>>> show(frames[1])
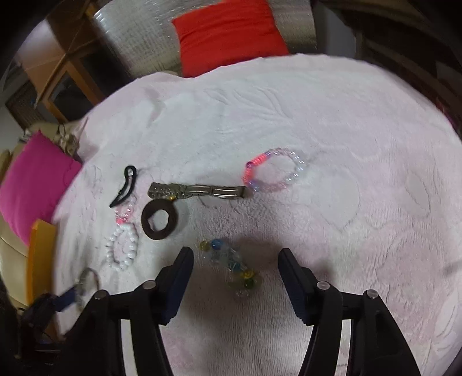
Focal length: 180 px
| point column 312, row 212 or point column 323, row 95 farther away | Point column 323, row 95. |
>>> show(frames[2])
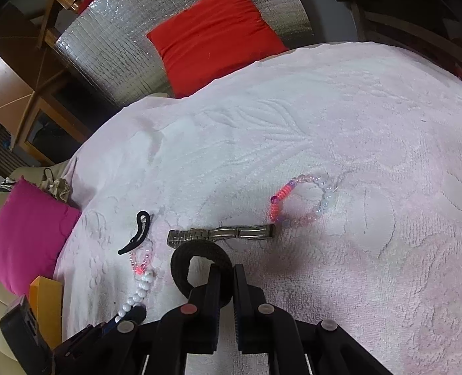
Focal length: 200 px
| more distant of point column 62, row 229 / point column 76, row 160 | Point column 76, row 160. |
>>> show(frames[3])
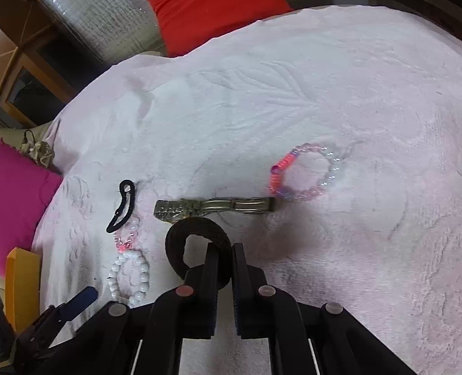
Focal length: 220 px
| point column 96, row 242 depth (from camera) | 25 centimeters. |
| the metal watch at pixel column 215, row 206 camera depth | 18 centimeters. |
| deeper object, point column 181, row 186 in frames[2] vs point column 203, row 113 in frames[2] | Point column 203, row 113 in frames[2]. |
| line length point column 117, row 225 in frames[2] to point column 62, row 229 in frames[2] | 34 centimeters. |
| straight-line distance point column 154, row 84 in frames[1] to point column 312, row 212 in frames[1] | 54 centimeters. |
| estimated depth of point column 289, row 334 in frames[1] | 10 centimeters. |
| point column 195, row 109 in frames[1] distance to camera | 28 centimeters. |
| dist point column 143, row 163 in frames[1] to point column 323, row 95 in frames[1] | 30 centimeters. |
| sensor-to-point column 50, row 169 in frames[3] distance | 53 centimeters. |
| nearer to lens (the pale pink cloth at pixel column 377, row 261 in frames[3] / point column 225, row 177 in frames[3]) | The pale pink cloth at pixel column 377, row 261 in frames[3]. |
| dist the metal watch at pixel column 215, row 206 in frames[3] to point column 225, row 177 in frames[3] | 3 centimeters. |
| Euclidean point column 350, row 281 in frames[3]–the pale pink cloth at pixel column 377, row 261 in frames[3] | 2 centimeters. |
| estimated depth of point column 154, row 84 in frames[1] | 40 centimeters. |
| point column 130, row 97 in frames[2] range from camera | 87 centimeters. |
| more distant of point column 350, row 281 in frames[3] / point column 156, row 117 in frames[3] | Point column 156, row 117 in frames[3]. |
